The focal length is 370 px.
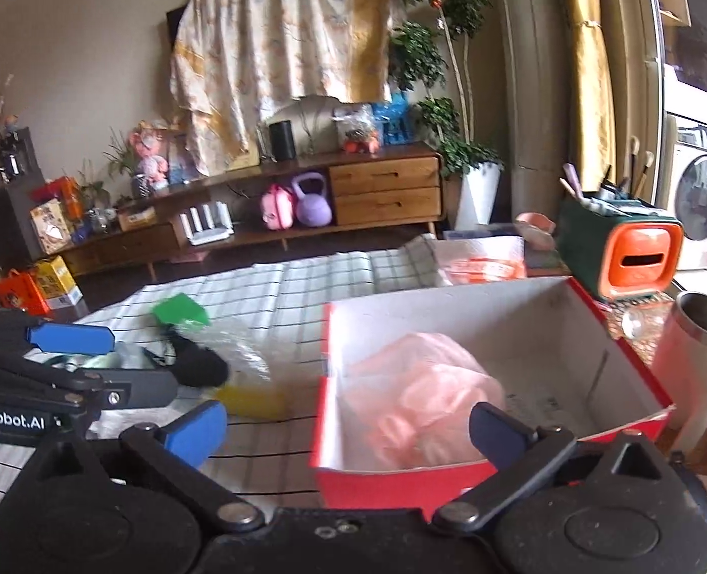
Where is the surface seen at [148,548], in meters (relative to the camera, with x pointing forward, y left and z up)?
(0.040, 0.031, -0.039)

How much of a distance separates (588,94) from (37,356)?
197.3 centimetres

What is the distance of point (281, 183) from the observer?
72.19 inches

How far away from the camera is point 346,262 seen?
0.710 metres

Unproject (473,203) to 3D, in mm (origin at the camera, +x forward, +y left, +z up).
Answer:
(1743, -581, 414)

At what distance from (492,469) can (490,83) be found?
1.885m

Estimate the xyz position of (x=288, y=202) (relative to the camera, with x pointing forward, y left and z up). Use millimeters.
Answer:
(1793, 314, 414)

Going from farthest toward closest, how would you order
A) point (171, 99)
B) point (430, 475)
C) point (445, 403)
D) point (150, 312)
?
point (171, 99) → point (150, 312) → point (445, 403) → point (430, 475)

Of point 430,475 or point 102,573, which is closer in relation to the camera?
point 102,573

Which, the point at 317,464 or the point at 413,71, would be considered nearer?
the point at 317,464

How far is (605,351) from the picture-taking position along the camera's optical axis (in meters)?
0.303

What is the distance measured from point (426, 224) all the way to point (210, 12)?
63.34 inches

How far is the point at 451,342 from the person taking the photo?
0.325 metres

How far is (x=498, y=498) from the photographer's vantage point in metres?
0.058

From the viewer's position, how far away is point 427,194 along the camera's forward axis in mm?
1719

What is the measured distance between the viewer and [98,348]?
202mm

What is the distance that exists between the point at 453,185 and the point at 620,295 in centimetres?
133.0

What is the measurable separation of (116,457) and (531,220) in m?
0.709

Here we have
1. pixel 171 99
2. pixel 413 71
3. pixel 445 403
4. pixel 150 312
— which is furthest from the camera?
pixel 171 99

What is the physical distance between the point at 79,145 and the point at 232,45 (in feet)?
4.009

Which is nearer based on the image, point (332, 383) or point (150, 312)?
point (332, 383)

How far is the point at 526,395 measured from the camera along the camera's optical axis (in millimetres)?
357

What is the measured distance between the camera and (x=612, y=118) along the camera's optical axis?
1209 mm
